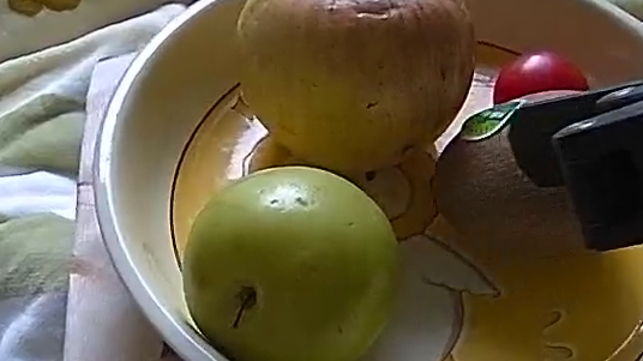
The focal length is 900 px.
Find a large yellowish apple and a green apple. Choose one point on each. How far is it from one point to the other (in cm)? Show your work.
Large yellowish apple: pixel (356, 47), depth ≈ 23.2 cm
Green apple: pixel (289, 264), depth ≈ 20.1 cm
Offset in the image plane ≈ 6.0 cm
Depth offset = 23.2 - 20.1 = 3.1 cm
Total distance = sqrt(offset in the image plane^2 + depth offset^2) = sqrt(6.0^2 + 3.1^2) = 6.8 cm
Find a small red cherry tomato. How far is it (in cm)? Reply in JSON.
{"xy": [556, 70], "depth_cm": 26.6}
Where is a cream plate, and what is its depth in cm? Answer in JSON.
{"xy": [583, 346], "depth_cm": 22.8}
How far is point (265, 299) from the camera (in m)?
0.20
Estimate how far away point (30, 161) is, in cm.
55.5
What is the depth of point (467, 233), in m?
0.24
